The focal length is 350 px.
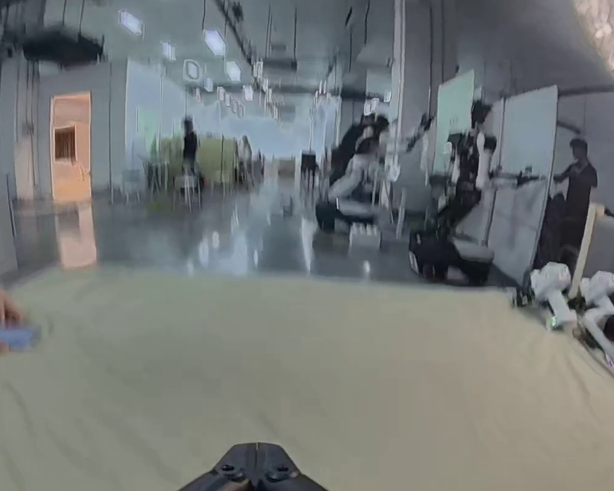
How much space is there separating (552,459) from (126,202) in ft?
20.71

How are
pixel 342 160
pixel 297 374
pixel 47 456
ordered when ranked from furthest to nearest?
pixel 342 160, pixel 297 374, pixel 47 456

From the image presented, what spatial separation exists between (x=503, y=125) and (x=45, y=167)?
25.238 feet

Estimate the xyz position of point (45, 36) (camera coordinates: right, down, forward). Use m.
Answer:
(-4.255, -3.902, 4.246)

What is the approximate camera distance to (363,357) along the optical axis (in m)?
0.63

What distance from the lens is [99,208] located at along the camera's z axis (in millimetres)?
4967

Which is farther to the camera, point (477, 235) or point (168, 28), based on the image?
point (168, 28)

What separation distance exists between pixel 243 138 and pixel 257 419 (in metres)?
6.80

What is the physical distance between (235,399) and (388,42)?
7.53 metres

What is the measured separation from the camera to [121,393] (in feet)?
1.44

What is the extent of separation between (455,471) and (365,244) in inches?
130.79

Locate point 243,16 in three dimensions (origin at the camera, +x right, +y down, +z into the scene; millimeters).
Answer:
(-1130, -4762, 6216)

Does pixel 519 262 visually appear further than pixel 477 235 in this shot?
No

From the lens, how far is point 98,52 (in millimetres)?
5437

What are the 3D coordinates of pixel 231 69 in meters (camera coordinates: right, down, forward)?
(-1.414, -3.627, 6.512)

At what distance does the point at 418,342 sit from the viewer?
2.337 ft

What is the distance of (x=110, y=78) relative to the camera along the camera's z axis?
5.72 m

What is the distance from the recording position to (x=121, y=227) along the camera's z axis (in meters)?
3.92

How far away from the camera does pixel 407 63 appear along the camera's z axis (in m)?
5.47

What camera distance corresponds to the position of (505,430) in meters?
0.45

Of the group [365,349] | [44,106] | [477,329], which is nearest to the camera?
[365,349]

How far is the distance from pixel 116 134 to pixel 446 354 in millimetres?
7043

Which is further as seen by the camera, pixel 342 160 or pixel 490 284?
pixel 342 160
